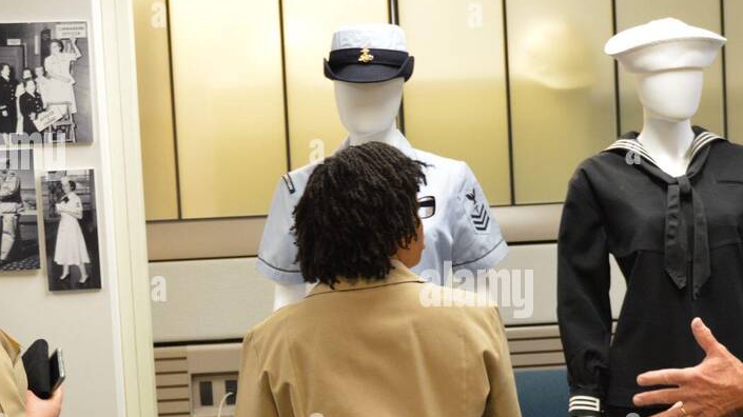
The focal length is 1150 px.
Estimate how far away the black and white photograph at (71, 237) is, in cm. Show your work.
Edge pixels: (67, 170), (74, 291)
Real span ≈ 28.9 cm
Span in the image = √((74 - 67)² + (291 - 170)²) = 121 px
Distance = focal length · real span / span in the image = 1150 · 28.9 / 121 = 274.7 cm
